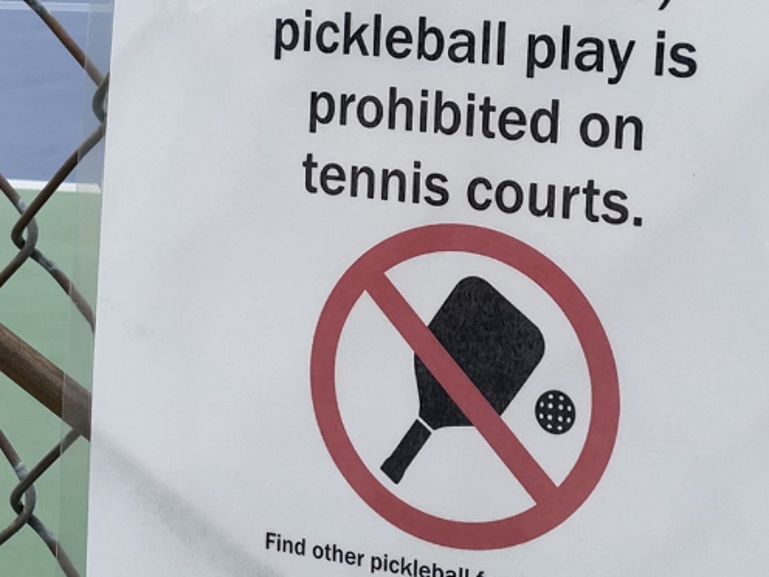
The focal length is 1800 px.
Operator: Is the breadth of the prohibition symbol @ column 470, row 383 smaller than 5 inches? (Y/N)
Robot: Y
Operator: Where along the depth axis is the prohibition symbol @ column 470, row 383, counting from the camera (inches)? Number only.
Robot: 17.7
